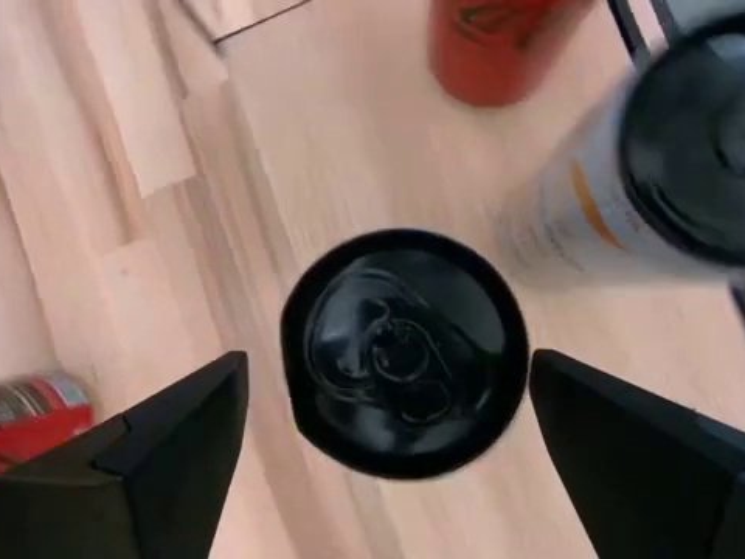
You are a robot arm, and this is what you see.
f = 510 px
<question>In terms of the image's left and right, which way does the white-and-orange can seen at (742, 132) go to reach the black-topped can seen at (404, 353)?</question>
<answer>left</answer>
<question>what vertical direction in the picture gets the gripper away from the white-and-orange can seen at (742, 132), down or up?</question>
<answer>down</answer>
<question>Tell me whether the black-topped can seen at (404, 353) needs to go down or up in the image to reach the white-and-orange can seen at (742, 132).</question>
<answer>up</answer>
